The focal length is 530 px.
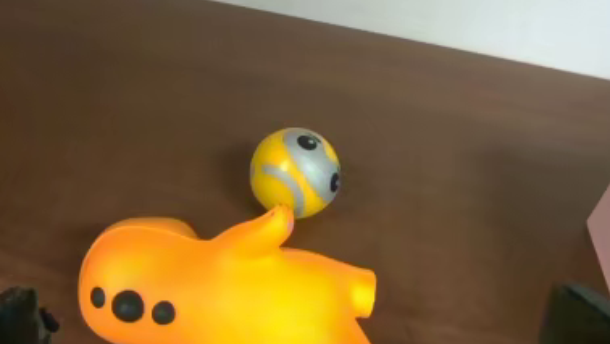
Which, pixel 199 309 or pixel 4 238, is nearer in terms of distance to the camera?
pixel 199 309

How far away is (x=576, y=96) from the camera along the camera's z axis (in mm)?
539

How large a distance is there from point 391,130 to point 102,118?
9.19 inches

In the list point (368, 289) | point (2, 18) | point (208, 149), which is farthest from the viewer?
point (2, 18)

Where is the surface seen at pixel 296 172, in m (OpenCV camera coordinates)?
(-0.005, -0.001, 0.307)

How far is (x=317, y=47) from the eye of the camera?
1.794 ft

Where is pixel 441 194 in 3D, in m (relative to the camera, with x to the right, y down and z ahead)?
(0.099, 0.016, 0.387)

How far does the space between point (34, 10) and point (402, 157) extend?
16.02 inches

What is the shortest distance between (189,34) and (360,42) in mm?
186

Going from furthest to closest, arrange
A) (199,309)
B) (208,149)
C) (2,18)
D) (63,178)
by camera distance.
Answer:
(2,18), (208,149), (63,178), (199,309)

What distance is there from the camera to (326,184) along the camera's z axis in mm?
317

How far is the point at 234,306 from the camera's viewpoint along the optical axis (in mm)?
219

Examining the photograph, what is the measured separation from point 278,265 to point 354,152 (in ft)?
0.631

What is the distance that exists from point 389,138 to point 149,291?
0.863ft

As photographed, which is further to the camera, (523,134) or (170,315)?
(523,134)

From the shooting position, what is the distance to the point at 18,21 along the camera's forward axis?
504mm

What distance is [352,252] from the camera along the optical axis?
1.086 feet

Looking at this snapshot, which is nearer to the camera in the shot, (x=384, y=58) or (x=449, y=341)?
(x=449, y=341)

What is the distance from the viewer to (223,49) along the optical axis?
0.516 m

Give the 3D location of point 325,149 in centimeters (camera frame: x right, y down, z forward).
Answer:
(1.2, -1.4, 32.1)

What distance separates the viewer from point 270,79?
48.2 cm

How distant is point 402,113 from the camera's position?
1.531 ft

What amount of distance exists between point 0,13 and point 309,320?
1.575 ft
